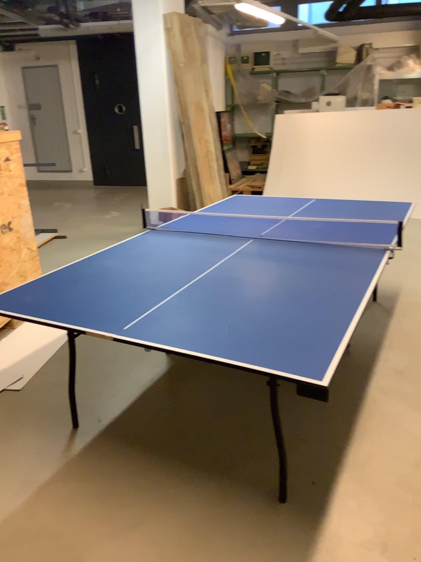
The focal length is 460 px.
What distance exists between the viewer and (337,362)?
106 inches

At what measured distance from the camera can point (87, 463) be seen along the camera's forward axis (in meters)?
2.10

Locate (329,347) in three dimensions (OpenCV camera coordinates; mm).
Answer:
(383, 231, 1488)

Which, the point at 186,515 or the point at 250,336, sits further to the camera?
the point at 186,515

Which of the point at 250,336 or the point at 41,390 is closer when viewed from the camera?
the point at 250,336

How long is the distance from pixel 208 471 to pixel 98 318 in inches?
33.5

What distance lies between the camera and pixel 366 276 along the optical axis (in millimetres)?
2070

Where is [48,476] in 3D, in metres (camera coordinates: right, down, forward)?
(-0.71, 0.88, 2.03)

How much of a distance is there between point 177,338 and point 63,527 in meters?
0.89

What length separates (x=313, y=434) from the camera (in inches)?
87.4

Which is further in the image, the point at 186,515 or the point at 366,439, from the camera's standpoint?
the point at 366,439

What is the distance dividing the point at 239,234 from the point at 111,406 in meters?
1.20

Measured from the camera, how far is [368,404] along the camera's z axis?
95.6 inches

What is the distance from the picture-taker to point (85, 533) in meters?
1.75

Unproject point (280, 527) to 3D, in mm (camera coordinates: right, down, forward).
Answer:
(269, 952, 1752)

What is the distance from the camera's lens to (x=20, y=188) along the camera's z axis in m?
3.52

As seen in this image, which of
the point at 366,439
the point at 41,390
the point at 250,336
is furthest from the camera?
the point at 41,390

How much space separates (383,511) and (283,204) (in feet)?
6.18

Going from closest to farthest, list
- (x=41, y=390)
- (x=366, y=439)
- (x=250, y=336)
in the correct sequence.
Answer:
(x=250, y=336) < (x=366, y=439) < (x=41, y=390)

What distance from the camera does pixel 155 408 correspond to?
2.47 m

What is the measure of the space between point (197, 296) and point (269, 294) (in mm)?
304

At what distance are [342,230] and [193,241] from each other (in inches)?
34.2

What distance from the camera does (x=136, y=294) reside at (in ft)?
6.55
